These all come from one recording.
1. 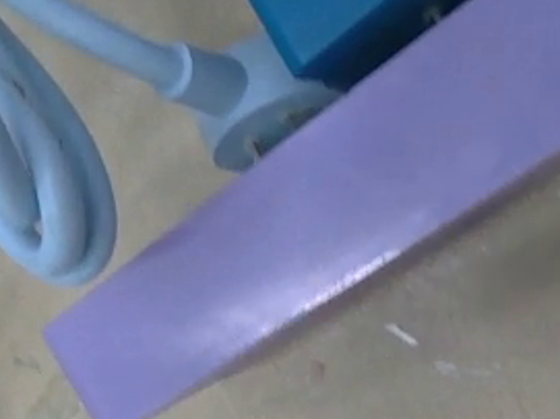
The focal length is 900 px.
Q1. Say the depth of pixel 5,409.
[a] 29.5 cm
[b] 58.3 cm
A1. a

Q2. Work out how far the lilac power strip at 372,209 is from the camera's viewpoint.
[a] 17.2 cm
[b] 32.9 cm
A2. a

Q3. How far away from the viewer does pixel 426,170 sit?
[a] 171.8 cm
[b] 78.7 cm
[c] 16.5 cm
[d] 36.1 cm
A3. c

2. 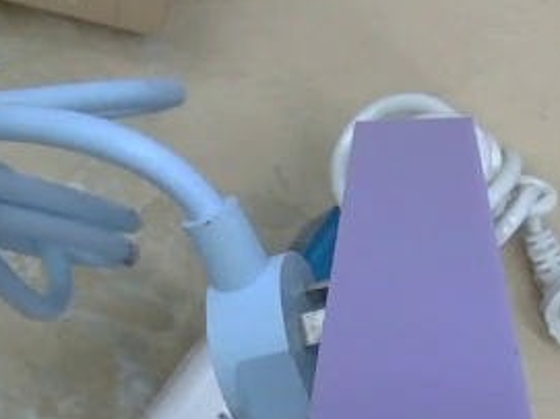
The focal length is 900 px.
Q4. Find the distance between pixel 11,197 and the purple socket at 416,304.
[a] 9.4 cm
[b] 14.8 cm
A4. a

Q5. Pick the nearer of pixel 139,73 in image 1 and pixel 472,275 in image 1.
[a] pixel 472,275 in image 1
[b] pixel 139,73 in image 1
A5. b

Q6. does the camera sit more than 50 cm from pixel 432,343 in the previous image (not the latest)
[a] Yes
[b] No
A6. b

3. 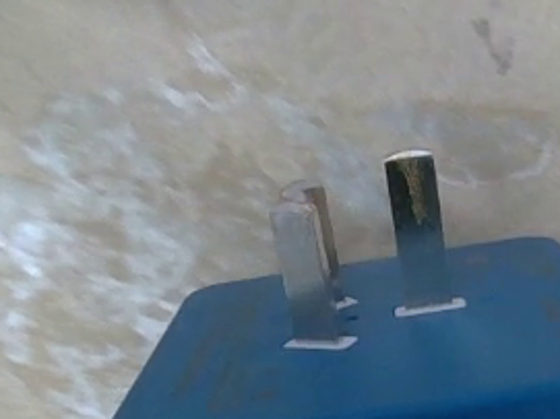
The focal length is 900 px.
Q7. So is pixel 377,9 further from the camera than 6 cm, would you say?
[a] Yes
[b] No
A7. a

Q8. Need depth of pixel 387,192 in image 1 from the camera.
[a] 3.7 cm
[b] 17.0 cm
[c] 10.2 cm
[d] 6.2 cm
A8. b

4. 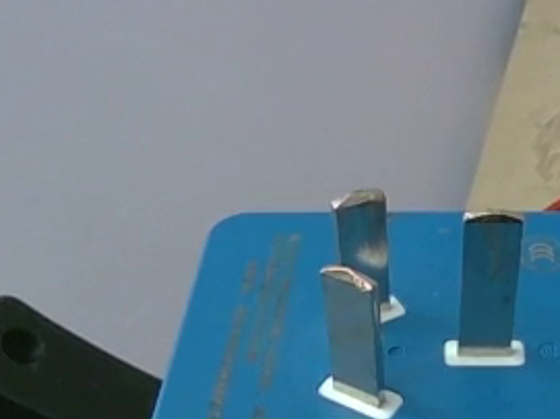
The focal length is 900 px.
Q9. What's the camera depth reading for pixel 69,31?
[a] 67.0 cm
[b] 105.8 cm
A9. a

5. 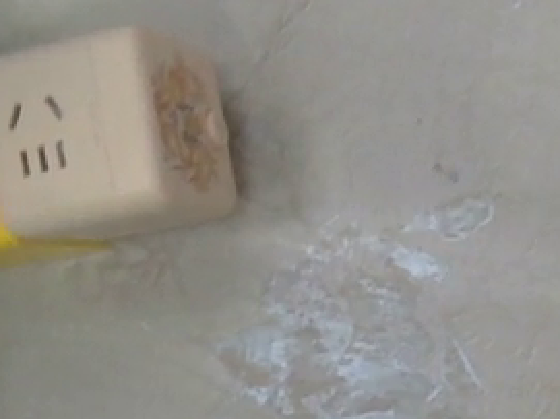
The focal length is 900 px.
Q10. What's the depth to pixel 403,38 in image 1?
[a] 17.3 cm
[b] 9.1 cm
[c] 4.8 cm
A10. a

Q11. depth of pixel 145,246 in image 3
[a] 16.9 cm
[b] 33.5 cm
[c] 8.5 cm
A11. a

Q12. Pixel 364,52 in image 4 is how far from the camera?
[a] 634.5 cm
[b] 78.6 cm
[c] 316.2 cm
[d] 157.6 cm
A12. b

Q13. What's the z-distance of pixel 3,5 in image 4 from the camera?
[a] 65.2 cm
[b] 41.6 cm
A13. a

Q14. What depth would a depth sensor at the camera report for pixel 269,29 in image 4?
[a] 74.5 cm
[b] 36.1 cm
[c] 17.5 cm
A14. a

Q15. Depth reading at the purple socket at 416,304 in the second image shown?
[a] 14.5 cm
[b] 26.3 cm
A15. a

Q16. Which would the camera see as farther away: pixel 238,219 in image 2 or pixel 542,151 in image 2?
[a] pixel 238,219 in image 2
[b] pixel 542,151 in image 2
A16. b

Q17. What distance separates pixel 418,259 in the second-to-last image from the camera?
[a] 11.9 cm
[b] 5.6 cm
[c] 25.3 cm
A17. a

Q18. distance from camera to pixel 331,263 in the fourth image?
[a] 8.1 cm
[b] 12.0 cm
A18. b

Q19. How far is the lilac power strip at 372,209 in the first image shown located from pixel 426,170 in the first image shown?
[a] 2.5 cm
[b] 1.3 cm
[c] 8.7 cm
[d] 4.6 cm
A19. b

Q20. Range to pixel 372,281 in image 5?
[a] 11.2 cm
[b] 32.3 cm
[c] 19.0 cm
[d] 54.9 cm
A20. b

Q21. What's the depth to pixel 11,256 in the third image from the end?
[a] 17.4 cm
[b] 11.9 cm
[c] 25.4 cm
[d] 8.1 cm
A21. a

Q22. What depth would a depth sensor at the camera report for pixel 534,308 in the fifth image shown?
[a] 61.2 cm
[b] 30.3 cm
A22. b

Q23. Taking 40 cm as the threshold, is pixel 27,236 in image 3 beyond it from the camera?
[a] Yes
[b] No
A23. b

